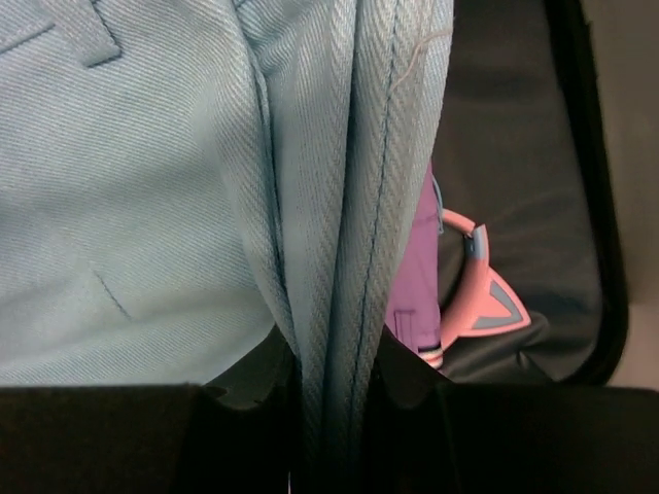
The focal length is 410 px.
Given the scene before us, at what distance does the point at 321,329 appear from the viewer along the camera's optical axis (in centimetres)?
9.3

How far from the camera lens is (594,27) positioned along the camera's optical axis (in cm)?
22.0

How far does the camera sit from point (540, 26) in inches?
9.29

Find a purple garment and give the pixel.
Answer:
[412,262]

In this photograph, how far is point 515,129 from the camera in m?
0.253

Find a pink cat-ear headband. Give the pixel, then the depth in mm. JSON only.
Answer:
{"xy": [483, 295], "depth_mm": 273}

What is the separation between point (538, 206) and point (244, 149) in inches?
7.87

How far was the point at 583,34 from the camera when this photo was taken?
0.729ft

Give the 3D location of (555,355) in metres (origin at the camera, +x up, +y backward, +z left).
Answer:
(-0.070, -0.264, -0.145)

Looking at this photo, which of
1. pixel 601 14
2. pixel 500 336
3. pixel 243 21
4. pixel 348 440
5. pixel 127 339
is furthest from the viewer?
pixel 500 336

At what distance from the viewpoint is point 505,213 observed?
26.5 cm

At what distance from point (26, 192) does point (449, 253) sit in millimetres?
242

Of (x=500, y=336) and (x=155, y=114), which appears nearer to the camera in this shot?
(x=155, y=114)

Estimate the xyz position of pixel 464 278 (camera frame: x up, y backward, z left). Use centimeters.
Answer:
(-2.0, -28.1, -9.1)

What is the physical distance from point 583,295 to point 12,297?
0.305 meters

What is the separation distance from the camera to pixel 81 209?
0.158 m

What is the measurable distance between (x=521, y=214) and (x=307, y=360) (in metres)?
0.217

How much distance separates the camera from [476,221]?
0.891 feet

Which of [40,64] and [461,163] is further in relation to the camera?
[461,163]
